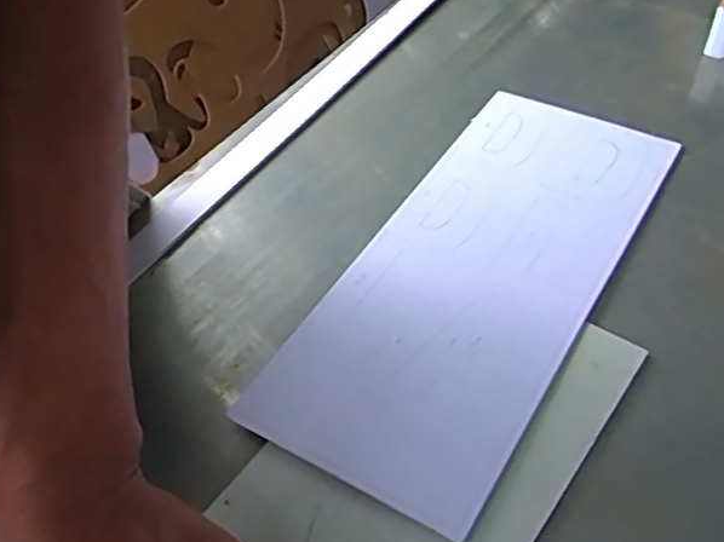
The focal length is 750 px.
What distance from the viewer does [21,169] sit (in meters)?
0.263

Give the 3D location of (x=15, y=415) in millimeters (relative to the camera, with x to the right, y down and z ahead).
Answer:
(-128, 53, 272)

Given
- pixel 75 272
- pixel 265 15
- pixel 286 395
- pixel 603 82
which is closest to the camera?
pixel 75 272

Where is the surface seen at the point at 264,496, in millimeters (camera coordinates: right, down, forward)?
(-49, 113, 373)

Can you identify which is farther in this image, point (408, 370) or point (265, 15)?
point (265, 15)

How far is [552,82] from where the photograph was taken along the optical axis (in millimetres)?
612

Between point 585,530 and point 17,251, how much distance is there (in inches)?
11.33

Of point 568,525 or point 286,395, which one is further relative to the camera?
point 286,395

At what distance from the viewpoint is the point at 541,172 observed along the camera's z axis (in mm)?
518

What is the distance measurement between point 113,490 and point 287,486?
0.362 ft

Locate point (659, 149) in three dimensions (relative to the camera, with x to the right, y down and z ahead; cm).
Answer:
(20.9, -8.6, 52.9)

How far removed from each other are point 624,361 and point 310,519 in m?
0.191

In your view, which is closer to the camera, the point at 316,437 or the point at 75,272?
the point at 75,272

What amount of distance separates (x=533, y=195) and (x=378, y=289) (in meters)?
0.130

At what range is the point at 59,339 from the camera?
0.275 meters

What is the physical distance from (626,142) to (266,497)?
35.1 cm

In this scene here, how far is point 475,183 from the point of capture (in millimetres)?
512

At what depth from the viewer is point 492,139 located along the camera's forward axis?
545mm

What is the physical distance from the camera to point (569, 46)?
64.5 centimetres

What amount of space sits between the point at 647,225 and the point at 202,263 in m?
0.291

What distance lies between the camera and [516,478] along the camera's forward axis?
36.7 cm

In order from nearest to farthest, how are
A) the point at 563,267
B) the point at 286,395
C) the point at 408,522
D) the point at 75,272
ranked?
the point at 75,272 < the point at 408,522 < the point at 286,395 < the point at 563,267

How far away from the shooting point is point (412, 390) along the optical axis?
40.5 cm
